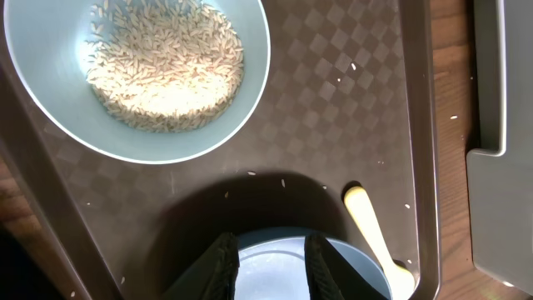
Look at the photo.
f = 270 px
Operator check: the bowl at <47, 25> left or right of TCP?
Options: left | right
left

Please tell me if, in the camera image, the end effector must shift up or down to be aimed at the bowl at <47, 25>.
Options: down | up
up

gripper pushed 7 in where it points... still short of the bowl at <47, 25>?
Options: No | Yes
No

